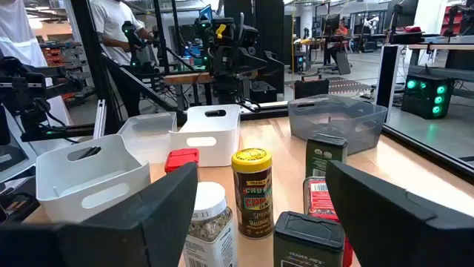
**what move, relative to the hand itself, reaches the black box located at (308,237)
1: left 50 millimetres, then up 97 millimetres, then forward 61 millimetres
2: right 50 millimetres, then up 97 millimetres, then forward 61 millimetres
3: left 50 millimetres, then down 97 millimetres, then forward 61 millimetres
4: right 50 millimetres, then down 97 millimetres, then forward 61 millimetres**
4

**Q: lateral offset of the red box located at (180,156) from the end effector's fingertips.
1: left 95 millimetres
2: right 95 millimetres**
1

**Compute the distance along the gripper's forward axis from the finger tips to the red box located at (180,156).
1: 342 millimetres
2: 231 millimetres**
2

